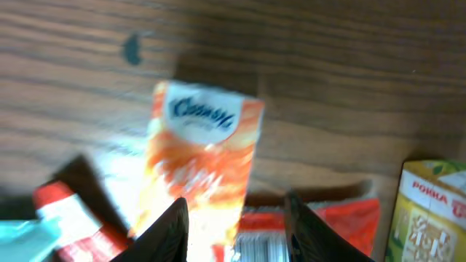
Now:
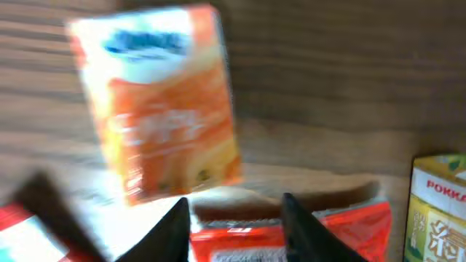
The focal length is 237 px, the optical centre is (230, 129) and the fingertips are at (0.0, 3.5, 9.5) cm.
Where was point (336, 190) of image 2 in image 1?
[333, 185]
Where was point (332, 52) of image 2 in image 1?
[339, 65]
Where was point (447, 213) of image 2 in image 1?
[427, 210]
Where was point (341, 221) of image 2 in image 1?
[336, 213]
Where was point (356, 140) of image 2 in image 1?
[354, 143]
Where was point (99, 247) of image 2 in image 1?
[125, 224]
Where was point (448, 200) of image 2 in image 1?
[429, 199]
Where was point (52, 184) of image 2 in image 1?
[88, 166]
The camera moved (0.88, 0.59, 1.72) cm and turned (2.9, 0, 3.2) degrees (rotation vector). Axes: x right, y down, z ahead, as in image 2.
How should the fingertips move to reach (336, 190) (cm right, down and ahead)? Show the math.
Same point in image 1: (333, 185)
Lens distortion: small
Without the rotation = (333, 185) rotated by (-2.9, 0, -3.2) degrees = (338, 192)
Disparity in x = 338 - 336 = 2 px, too small to triangulate
Depth by eye ≈ 13.9 cm
Right of the camera = (x - centre x) * depth / focal length = (336 - 230) * 13.9 / 237 = 6.2 cm
Down from the camera = (y - centre y) * depth / focal length = (190 - 129) * 13.9 / 237 = 3.6 cm
Offset = (right, down, depth) - fingertips = (6.2, 3.6, 13.9) - (0.0, 3.5, 9.5) = (6.2, 0.1, 4.4) cm
Would the fingertips close on that exact spot? no
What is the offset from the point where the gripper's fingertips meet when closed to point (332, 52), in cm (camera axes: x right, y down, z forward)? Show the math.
Same point in image 1: (339, 65)
Lens distortion: small
Without the rotation = (339, 65) rotated by (-2.9, 0, -3.2) degrees = (334, 72)
Disparity in y = 72 - 52 = 20 px
Pixels from centre = 72 - 129 = -57 px
Depth = (focal length * move down - pixels from centre * move ahead) / disparity = (237 * 0.59 - (-57) * 1.72) / 20 = (139.83 - (-98.04)) / 20 = 237.87 / 20 = 11.9 cm
Right of the camera = (x - centre x) * depth / focal length = (332 - 230) * 11.9 / 237 = 5.1 cm
Down from the camera = (y - centre y) * depth / focal length = (52 - 129) * 11.9 / 237 = -3.9 cm
Offset = (right, down, depth) - fingertips = (5.1, -3.9, 11.9) - (0.0, 3.5, 9.5) = (5.1, -7.4, 2.4) cm
Would the fingertips close on that exact spot? no
